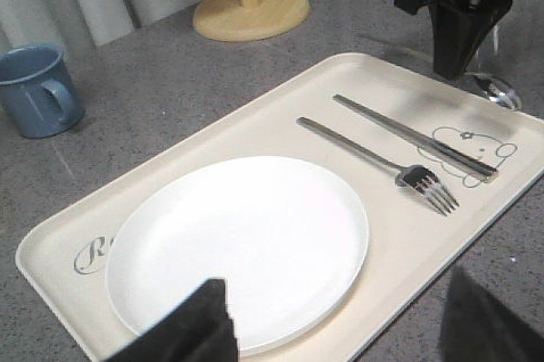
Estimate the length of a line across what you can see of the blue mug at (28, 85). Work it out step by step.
Physical span ~ 9.4 cm
Opposite edges: (14, 48), (47, 136)
Apparent span = sqrt((47 - 14)**2 + (136 - 48)**2) = 94 px
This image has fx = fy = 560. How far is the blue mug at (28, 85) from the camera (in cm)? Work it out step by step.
Distance from the camera = focal length * physical span / apparent span = 560 * 9.4 / 94 = 56.0 cm
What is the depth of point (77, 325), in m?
0.38
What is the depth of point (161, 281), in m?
0.40
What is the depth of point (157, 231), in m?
0.43
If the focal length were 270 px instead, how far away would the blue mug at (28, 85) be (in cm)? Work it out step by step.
Distance from the camera = focal length * physical span / apparent span = 270 * 9.4 / 94 = 27.0 cm
